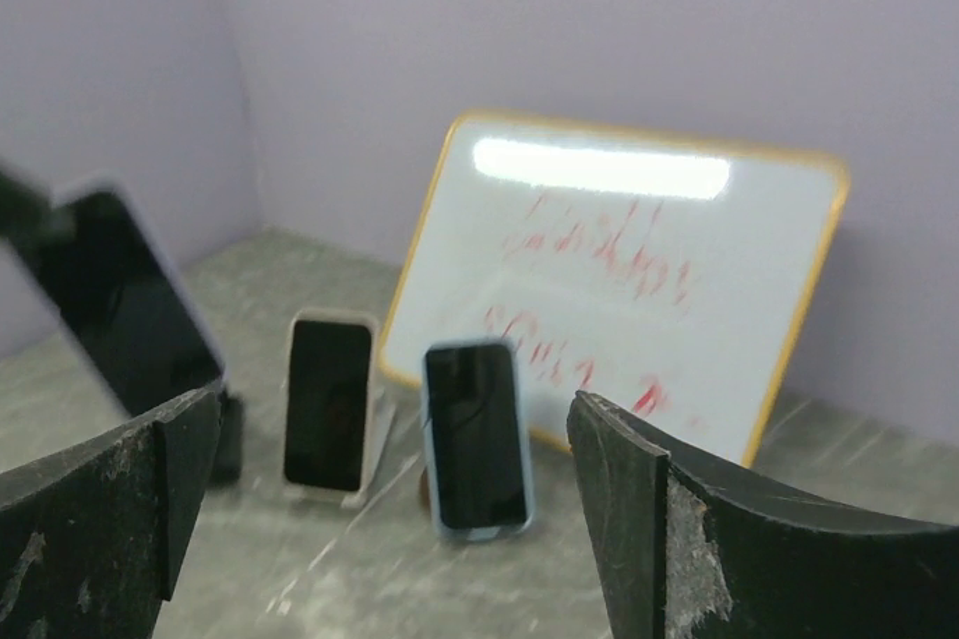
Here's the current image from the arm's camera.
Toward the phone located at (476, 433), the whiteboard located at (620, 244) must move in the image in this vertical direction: down.
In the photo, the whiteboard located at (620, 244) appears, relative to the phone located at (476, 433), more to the right.
